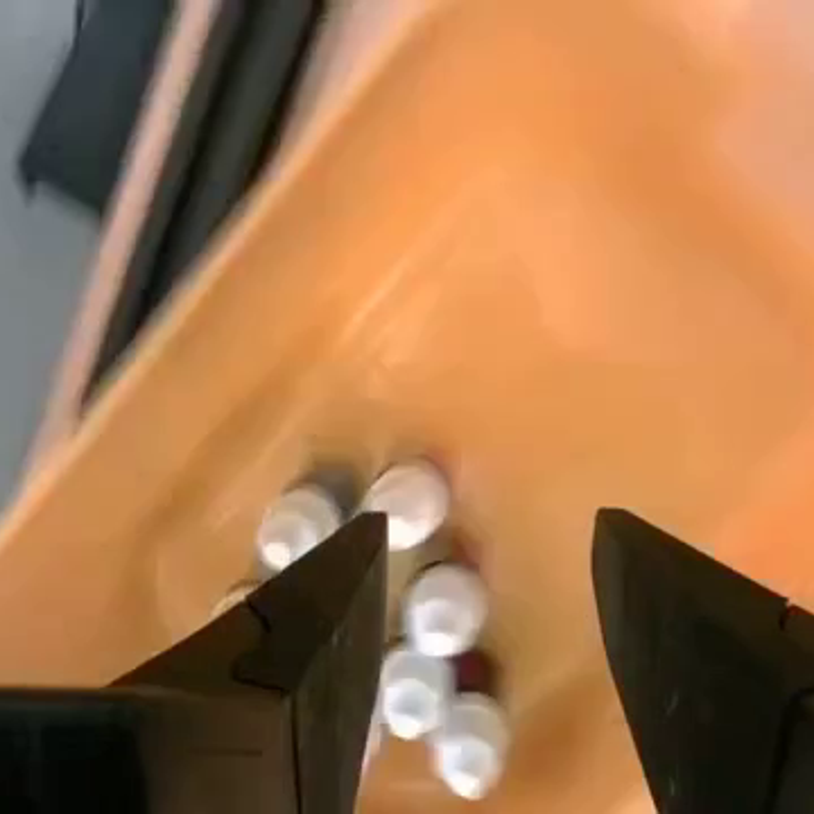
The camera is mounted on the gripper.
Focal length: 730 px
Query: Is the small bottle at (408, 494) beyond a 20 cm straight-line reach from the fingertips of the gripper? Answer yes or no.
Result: no
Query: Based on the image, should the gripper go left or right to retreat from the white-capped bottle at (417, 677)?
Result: right
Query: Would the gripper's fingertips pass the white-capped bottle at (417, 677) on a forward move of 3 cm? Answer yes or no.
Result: no
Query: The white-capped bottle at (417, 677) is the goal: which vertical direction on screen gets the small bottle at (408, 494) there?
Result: down
